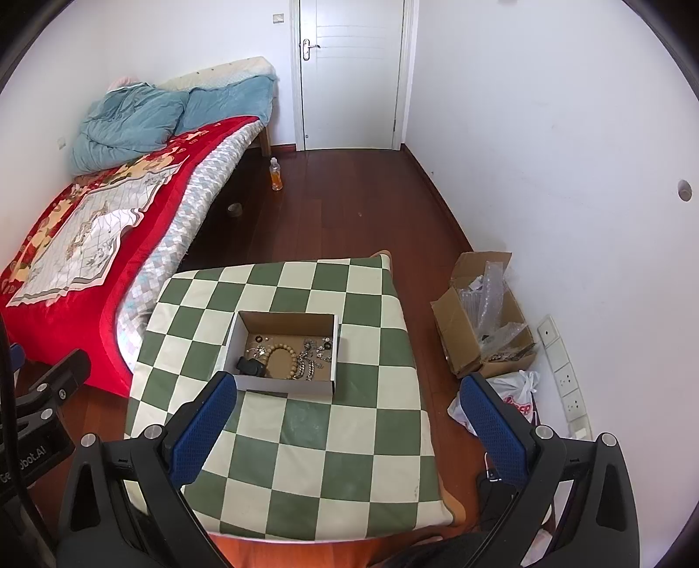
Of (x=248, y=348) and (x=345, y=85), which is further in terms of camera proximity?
(x=345, y=85)

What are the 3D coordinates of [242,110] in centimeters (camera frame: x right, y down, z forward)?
(-75.4, -132.5, 148.1)

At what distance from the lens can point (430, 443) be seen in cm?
38.3

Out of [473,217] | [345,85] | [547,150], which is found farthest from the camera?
[345,85]

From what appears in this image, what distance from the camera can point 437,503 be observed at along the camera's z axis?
316 millimetres

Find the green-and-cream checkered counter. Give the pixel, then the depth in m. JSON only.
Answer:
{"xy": [305, 458], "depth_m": 0.365}

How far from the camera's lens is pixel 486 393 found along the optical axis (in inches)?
3.45

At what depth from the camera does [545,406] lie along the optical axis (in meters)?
0.680

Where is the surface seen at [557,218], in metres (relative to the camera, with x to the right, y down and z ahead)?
(0.660, -0.245, 0.632)

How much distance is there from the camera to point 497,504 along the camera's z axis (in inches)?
22.79

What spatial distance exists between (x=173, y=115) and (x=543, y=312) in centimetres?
241.2

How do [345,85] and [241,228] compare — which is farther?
[345,85]

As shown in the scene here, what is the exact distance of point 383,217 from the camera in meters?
1.506

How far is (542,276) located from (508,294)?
0.174 metres

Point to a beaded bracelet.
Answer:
(283, 360)

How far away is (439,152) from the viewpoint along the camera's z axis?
1.487 metres

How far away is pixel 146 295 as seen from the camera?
55.6 cm

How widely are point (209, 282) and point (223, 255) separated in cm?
78.8

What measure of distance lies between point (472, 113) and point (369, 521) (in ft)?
5.058
